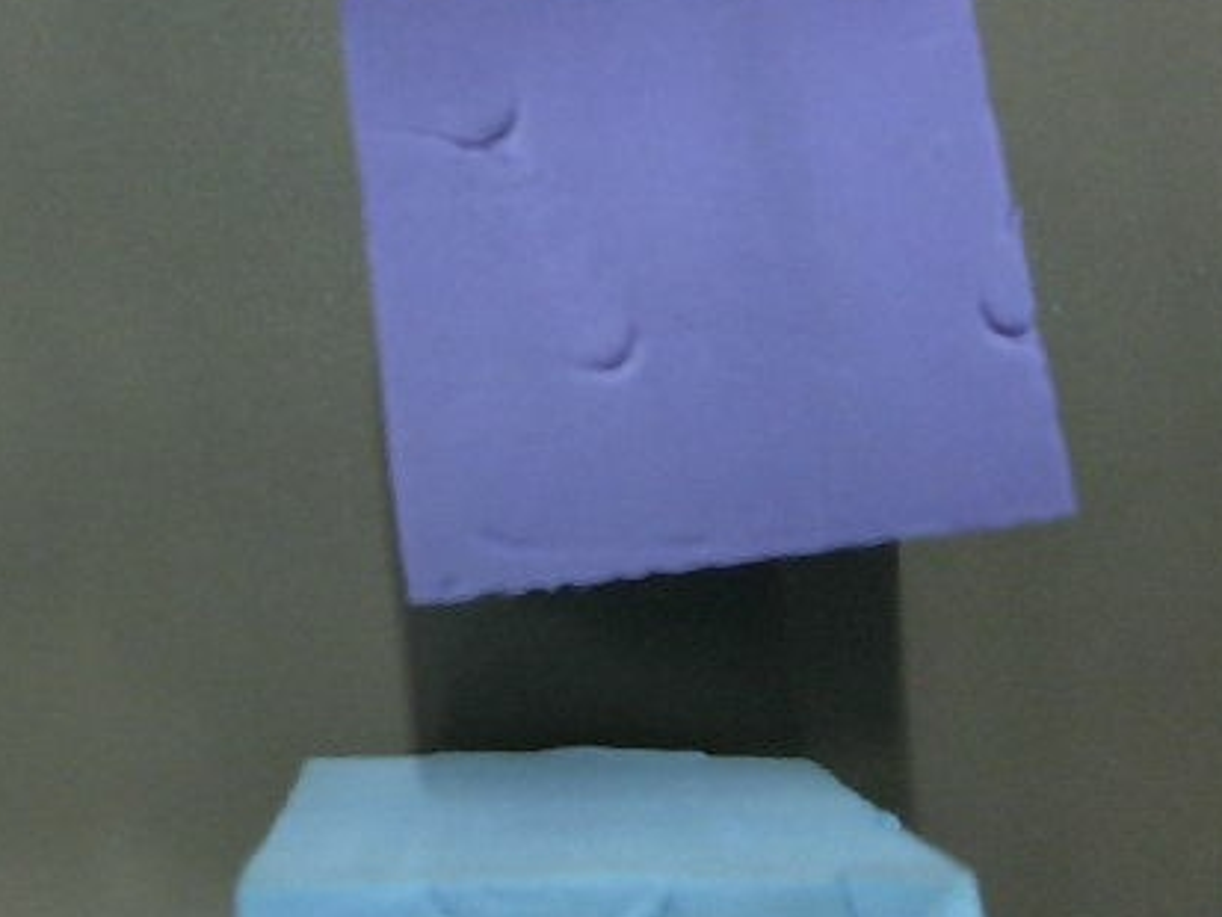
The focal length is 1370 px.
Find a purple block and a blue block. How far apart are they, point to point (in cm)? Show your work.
Purple block: pixel (693, 261), depth ≈ 12.7 cm
Blue block: pixel (605, 880), depth ≈ 11.9 cm
Difference in the image plane ≈ 5.5 cm
Depth difference = 12.7 - 11.9 = 0.8 cm
Total distance = sqrt(difference in the image plane^2 + depth difference^2) = sqrt(5.5^2 + 0.8^2) = 5.6 cm
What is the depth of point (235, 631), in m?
0.185
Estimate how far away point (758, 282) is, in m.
0.126
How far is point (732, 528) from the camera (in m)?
0.123
